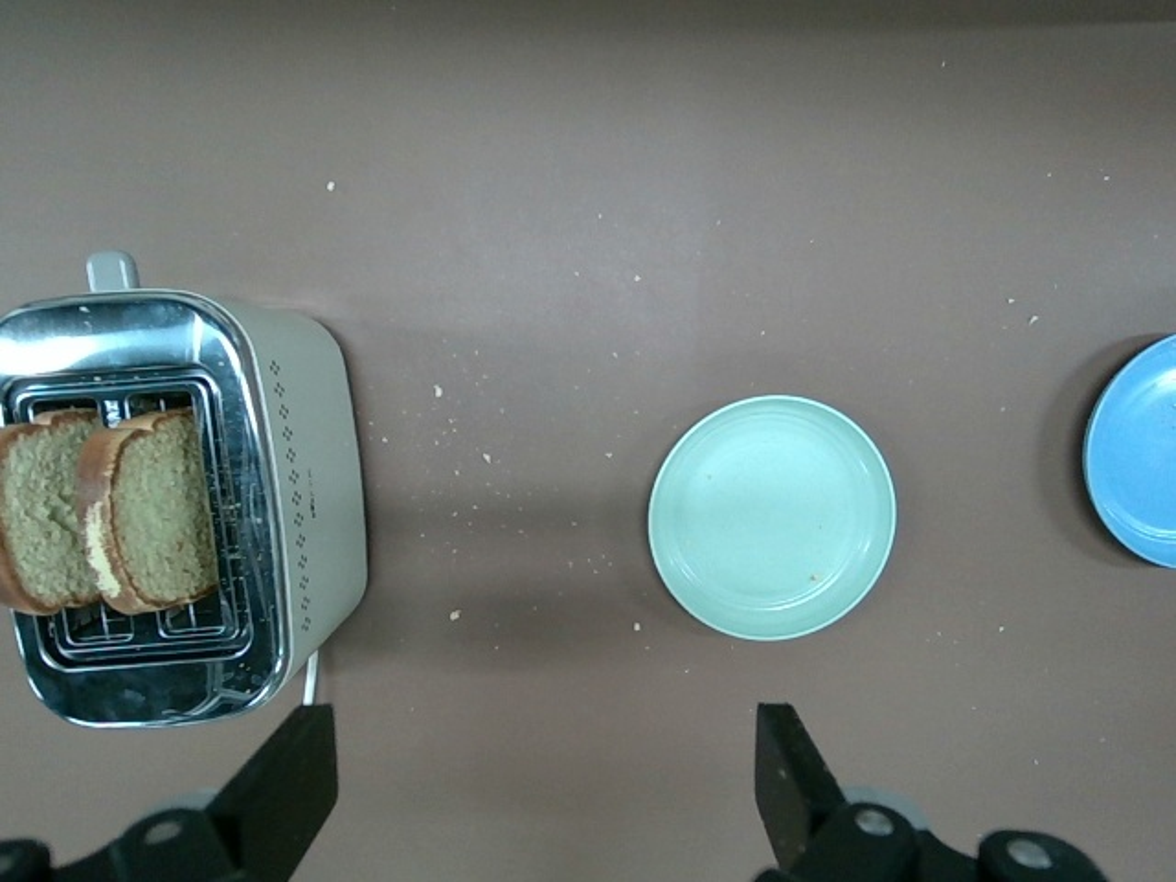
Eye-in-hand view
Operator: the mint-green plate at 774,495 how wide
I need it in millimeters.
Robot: 199 mm
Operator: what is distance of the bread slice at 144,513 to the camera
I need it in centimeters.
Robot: 36.5 cm
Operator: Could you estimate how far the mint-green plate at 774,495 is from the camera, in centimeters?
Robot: 57.9 cm
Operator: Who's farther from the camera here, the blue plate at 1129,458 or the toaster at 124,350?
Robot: the blue plate
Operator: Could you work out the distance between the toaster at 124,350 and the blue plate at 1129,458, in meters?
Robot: 0.723 m
